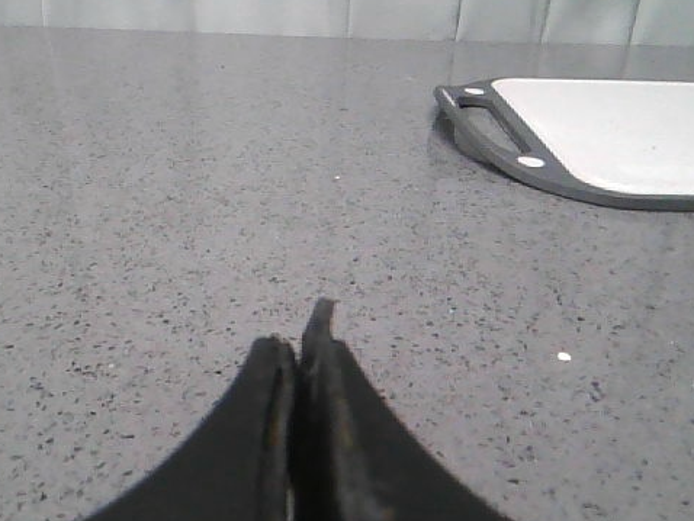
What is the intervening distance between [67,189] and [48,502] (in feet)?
0.694

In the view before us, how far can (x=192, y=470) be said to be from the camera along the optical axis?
0.252 ft

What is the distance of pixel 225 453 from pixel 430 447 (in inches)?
5.63

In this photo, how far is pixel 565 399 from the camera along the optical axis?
0.788ft

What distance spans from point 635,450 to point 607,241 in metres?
0.145

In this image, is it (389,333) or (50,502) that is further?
(389,333)

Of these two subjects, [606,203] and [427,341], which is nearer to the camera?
[427,341]

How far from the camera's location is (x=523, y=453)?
0.217 metres

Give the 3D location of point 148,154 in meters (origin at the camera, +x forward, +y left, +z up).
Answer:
(0.411, 0.117, 0.062)

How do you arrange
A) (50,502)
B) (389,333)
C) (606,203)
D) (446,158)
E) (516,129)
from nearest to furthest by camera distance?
(50,502) < (389,333) < (606,203) < (446,158) < (516,129)

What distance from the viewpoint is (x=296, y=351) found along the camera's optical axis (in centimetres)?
25.4

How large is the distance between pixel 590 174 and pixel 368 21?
0.404m

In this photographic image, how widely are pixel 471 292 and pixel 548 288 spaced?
0.034 metres

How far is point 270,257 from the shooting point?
0.310 metres

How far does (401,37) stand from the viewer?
29.29 inches

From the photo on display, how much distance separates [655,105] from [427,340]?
36.5 centimetres

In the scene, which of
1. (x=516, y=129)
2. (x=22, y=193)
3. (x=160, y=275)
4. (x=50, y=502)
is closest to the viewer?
(x=50, y=502)

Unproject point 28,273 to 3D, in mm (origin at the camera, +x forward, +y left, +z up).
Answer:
(287, 130, -5)

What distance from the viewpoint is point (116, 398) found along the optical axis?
0.736 ft

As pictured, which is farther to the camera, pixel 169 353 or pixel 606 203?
pixel 606 203

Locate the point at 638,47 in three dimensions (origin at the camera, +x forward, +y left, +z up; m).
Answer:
(0.755, -0.302, 0.223)

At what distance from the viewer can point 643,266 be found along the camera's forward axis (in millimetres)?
325

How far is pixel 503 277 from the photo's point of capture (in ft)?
1.011
